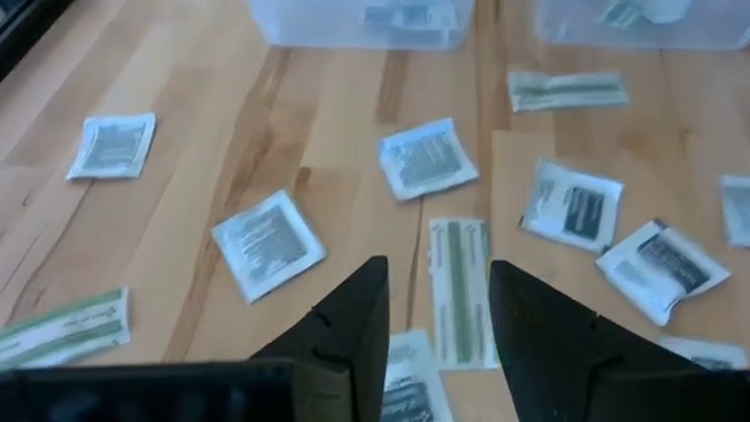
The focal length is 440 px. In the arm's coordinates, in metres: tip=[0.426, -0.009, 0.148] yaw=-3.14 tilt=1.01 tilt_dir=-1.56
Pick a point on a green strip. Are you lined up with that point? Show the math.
Green strip: pixel (460, 285)
Where the gripper would land, going straight down: (430, 405)
Offset right in the picture ≈ 0.019 m
Offset up in the picture ≈ 0.063 m
Picture right, in the arm's axes = (cos(yaw), sin(yaw)) = (cos(-3.14), sin(-3.14)) = (-1.000, -0.002)
Picture up, in the arm's axes = (-sin(yaw), cos(yaw)) = (0.002, -1.000)
Move = offset right × picture right + offset up × picture up = 0.019 × (-1.000, -0.002) + 0.063 × (0.002, -1.000) = (-0.019, -0.063) m
Target = tip + move = (0.426, -0.009) + (-0.019, -0.063) = (0.407, -0.072) m
Length of the move = √((-0.019)² + (-0.063)²) = 0.066 m
Lined up (within 0.02 m)? 0.066 ≥ 0.02, so no
